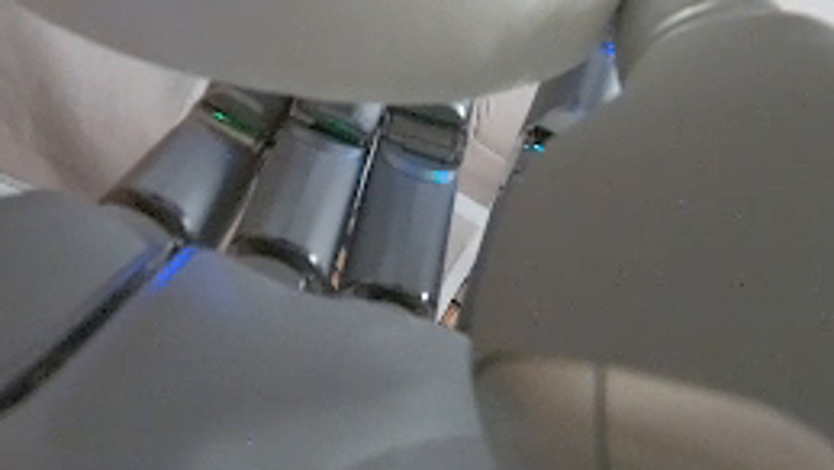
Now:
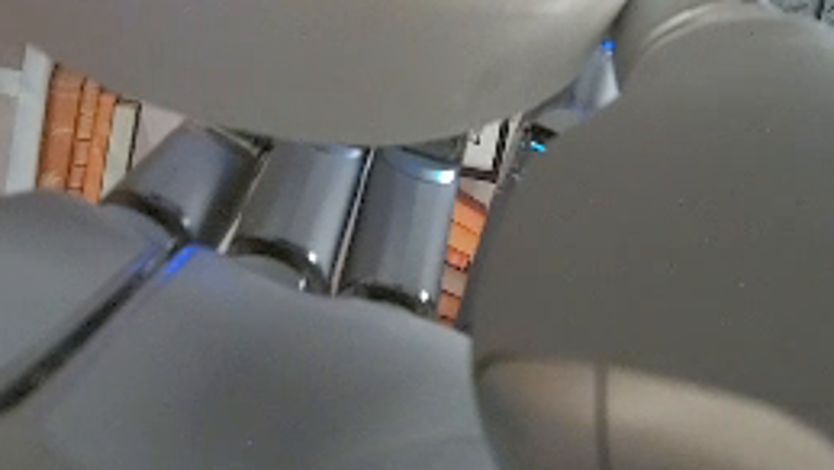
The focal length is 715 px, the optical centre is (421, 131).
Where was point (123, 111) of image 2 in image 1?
hidden
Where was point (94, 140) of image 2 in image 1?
hidden
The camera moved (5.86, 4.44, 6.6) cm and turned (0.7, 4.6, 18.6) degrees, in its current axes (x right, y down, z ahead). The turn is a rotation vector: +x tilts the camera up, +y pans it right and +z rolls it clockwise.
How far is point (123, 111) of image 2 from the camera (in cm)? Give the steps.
Match in image 1: hidden, so can't triangulate
Depth by eye ≈ 55.2 cm
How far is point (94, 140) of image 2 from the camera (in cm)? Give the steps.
Match in image 1: hidden, so can't triangulate
Depth by eye ≈ 54.7 cm
